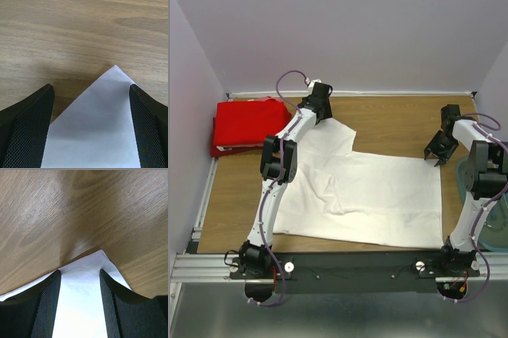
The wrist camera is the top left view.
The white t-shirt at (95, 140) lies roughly 4.1 cm from the fingertips.
